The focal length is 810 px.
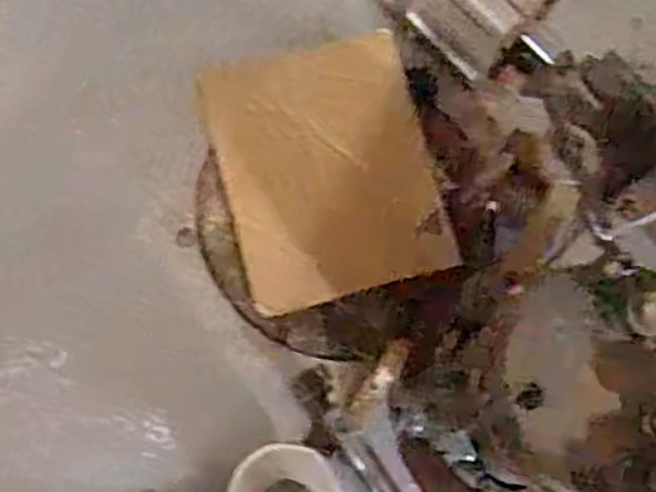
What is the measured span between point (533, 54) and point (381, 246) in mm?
161

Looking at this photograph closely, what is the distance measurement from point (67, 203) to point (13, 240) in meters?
0.040

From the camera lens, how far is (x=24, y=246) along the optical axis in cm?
50.4

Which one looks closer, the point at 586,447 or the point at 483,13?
the point at 586,447

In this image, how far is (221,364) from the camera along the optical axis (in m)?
0.503

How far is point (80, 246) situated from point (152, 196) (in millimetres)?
55

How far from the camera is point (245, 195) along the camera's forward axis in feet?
1.715

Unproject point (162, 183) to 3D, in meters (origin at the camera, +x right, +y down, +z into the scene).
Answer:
(-0.106, -0.040, 0.518)

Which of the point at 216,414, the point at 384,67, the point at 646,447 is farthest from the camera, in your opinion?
the point at 384,67

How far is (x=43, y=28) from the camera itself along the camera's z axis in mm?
532

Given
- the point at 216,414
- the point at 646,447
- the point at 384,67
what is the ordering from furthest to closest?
the point at 384,67
the point at 216,414
the point at 646,447

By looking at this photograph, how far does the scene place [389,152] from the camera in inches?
21.01

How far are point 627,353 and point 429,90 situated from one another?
237mm

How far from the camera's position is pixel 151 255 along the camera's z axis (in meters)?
0.508

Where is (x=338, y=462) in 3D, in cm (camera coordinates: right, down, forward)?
(0.6, 12.8, 48.1)

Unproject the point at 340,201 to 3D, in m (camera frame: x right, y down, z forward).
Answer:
(0.008, -0.029, 0.529)

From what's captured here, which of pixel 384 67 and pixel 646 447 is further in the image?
pixel 384 67

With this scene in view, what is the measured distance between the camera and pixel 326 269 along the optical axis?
0.521 meters

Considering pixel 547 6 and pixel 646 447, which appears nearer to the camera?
pixel 646 447

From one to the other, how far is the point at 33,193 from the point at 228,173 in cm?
12.4

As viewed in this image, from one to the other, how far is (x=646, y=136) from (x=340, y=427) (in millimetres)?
256

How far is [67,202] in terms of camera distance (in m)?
0.510

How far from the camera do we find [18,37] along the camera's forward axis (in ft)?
1.738
